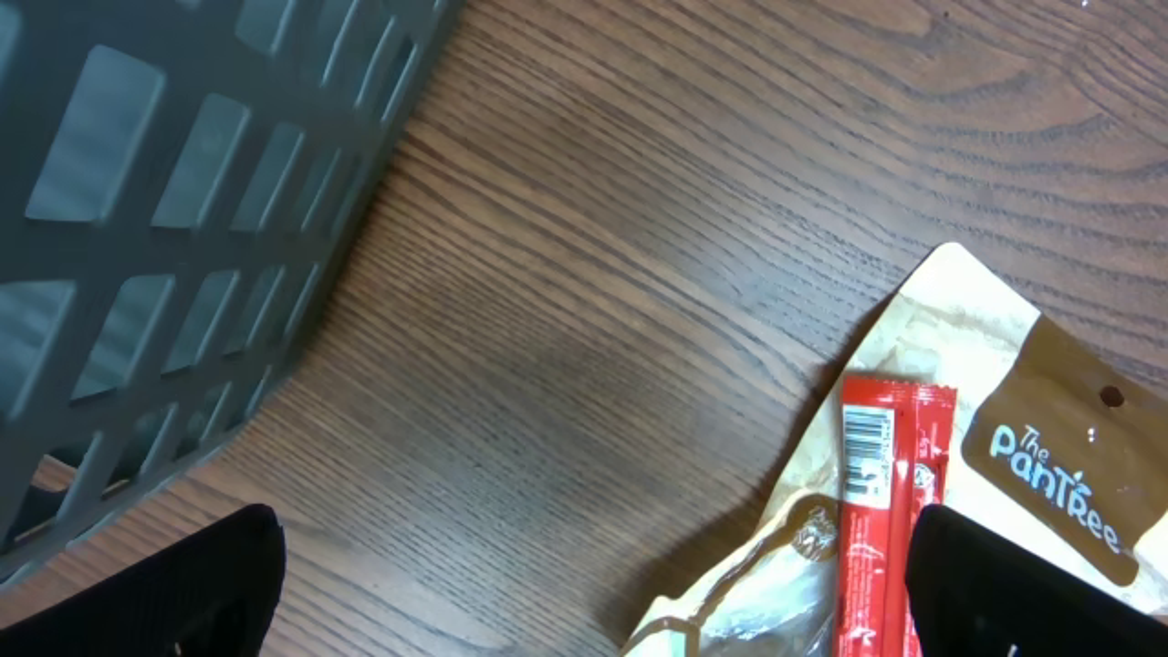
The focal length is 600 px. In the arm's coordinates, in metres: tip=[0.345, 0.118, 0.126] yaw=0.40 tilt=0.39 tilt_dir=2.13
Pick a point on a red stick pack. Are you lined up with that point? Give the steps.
Red stick pack: pixel (898, 413)
Going straight down, the gripper lands at: (608, 395)
Offset right in the image ~ 0.096 m
Offset up in the image ~ 0.001 m
Image right, in the arm's axes = (cos(yaw), sin(yaw)) = (cos(0.40), sin(0.40)) = (0.921, 0.389)
Image up, in the arm's axes = (-sin(yaw), cos(yaw)) = (-0.389, 0.921)
Move = offset right * image right + offset up * image up = 0.096 * (0.921, 0.389) + 0.001 * (-0.389, 0.921) = (0.088, 0.038) m
New position = tip + move = (0.345, 0.118) + (0.088, 0.038) = (0.433, 0.156) m
Distance to move = sqrt(0.088**2 + 0.038**2) = 0.096 m
Lined up (within 0.02 m)? 0.096 >= 0.02, so no
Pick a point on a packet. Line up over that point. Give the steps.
Packet: pixel (1055, 475)
Going straight down, the gripper lands at: (608, 395)
Offset right in the image ~ 0.151 m
Offset up in the image ~ -0.020 m
Image right, in the arm's axes = (cos(yaw), sin(yaw)) = (cos(0.40), sin(0.40)) = (0.921, 0.389)
Image up, in the arm's axes = (-sin(yaw), cos(yaw)) = (-0.389, 0.921)
Move = offset right * image right + offset up * image up = 0.151 * (0.921, 0.389) + (-0.020) * (-0.389, 0.921) = (0.147, 0.040) m
New position = tip + move = (0.345, 0.118) + (0.147, 0.040) = (0.492, 0.158) m
Distance to move = sqrt(0.147**2 + 0.040**2) = 0.152 m
Lined up already (within 0.02 m)? 0.152 >= 0.02, so no
